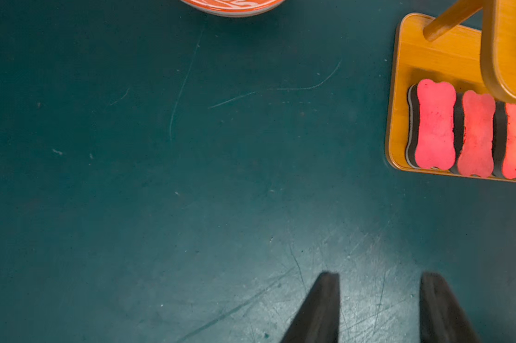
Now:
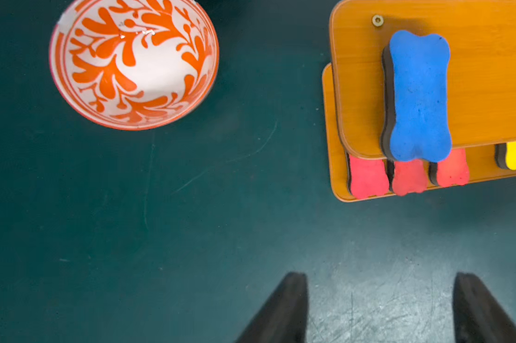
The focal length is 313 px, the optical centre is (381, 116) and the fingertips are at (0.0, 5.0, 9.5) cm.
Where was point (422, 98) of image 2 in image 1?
out of view
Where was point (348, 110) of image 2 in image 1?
[505, 34]
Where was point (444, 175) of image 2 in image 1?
[510, 166]
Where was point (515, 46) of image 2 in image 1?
out of view
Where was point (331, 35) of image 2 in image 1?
out of view
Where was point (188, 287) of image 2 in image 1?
[204, 223]
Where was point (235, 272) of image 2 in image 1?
[262, 219]
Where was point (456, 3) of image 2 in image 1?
out of view
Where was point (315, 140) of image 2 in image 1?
[378, 93]
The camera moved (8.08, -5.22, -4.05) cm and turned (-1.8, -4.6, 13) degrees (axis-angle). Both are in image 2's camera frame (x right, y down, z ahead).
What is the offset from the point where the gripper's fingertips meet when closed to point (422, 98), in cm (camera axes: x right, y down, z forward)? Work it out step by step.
Match in image 1: out of view, so can't triangulate
Depth by eye ≈ 17.5 cm
Right of the camera = (x − centre x) × depth ÷ focal length = (422 − 381) × 17.5 ÷ 313 = 2.3 cm
Down from the camera = (y − centre y) × depth ÷ focal length = (98 − 116) × 17.5 ÷ 313 = -1.0 cm
From the fingertips = (right, down, depth) − fingertips = (2.3, -1.0, 17.5) − (0.0, 5.0, 9.5) = (2.3, -6.0, 8.0) cm
Is that point where the fingertips would close? no
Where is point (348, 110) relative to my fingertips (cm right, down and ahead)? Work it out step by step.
Match in image 1: (505, 34)
Lens distortion: small
Without the rotation = (505, 34) rotated by (1.8, 4.6, -13) degrees = (512, -9)
Shift in x = 512 − 348 = 164 px
Pixels from centre = 512 − 381 = 131 px
Depth = (focal length × move right − pixels from centre × move ahead) ÷ shift = (313 × 8.08 − 131 × (-4.05)) ÷ 164 = (2529.04 − (-530.55)) ÷ 164 = 3059.59 ÷ 164 = 18.7 cm
Right of the camera = (x − centre x) × depth ÷ focal length = (348 − 381) × 18.7 ÷ 313 = -2.0 cm
Down from the camera = (y − centre y) × depth ÷ focal length = (110 − 116) × 18.7 ÷ 313 = -0.4 cm
From the fingertips = (right, down, depth) − fingertips = (-2.0, -0.4, 18.7) − (0.0, 5.0, 9.5) = (-2.0, -5.4, 9.2) cm
Is that point where the fingertips would close? no
